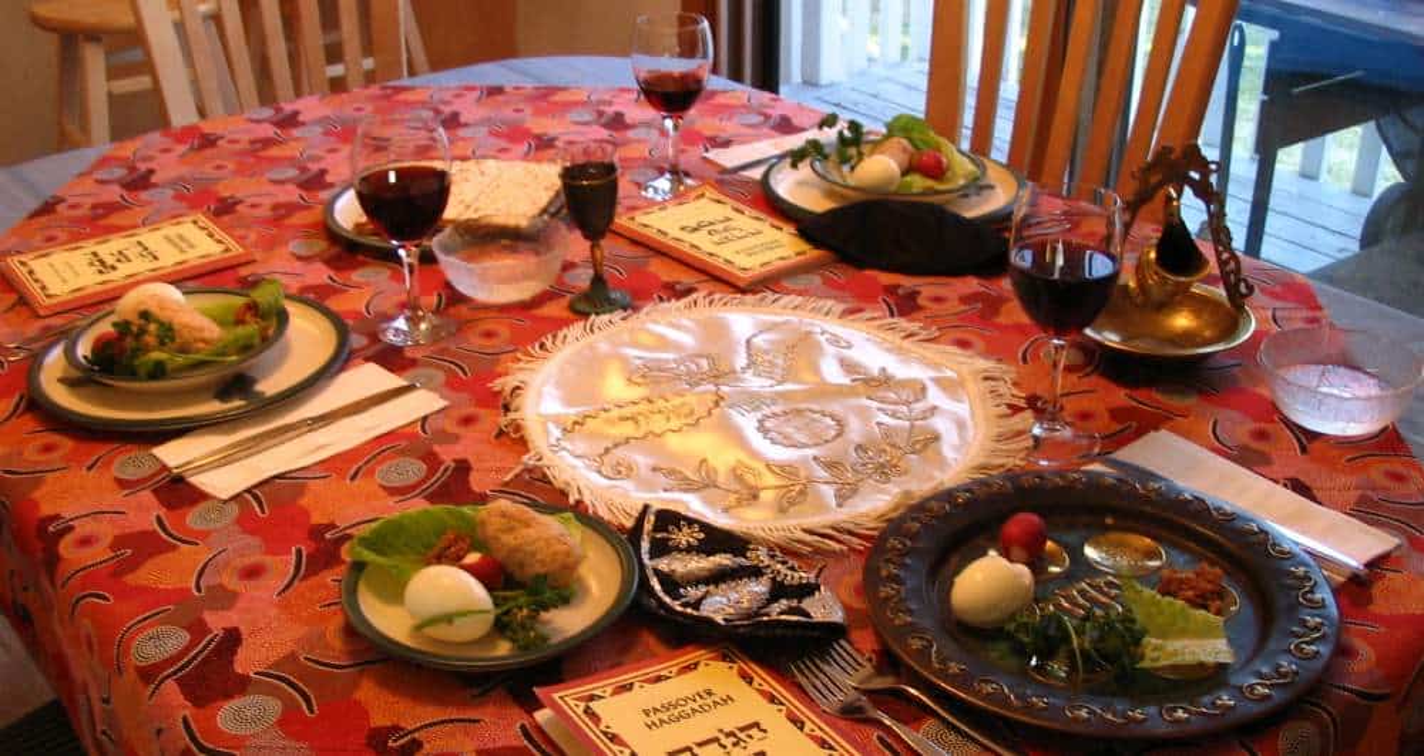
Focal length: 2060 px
Check the length of the white embroidered matzo cover.
[A] 2.6 ft
[B] 1.3 ft

B

How far is the white ceramic plate near <208, 402> from the stemmed wine glass near <1063, 286>?
[A] 3.5 ft
[B] 2.2 ft

B

Roughly how long would you say the dark green rimmed plate near <1074, 514> is?
[A] 1.5 ft
[B] 1.0 ft

B

how long the white ceramic plate near <208, 402> is?
[A] 1.6 ft
[B] 0.8 ft
[C] 3.3 ft
[D] 0.4 ft

B

What's the depth to the white embroidered matzo cover?
[A] 11.1 ft
[B] 5.3 ft

B

How far off is the dinner knife near <1307, 544> from whoever took this picture?
[A] 9.8 ft
[B] 2.2 ft
[C] 1.0 ft
[D] 4.6 ft

D

How long is it, the folded napkin near <305, 443>?
[A] 3.1 ft
[B] 0.3 ft
[C] 1.5 ft
[D] 0.7 ft

D

how long is the stemmed wine glass near <1063, 286> actually, not in the image
[A] 0.7 ft
[B] 1.0 ft

A

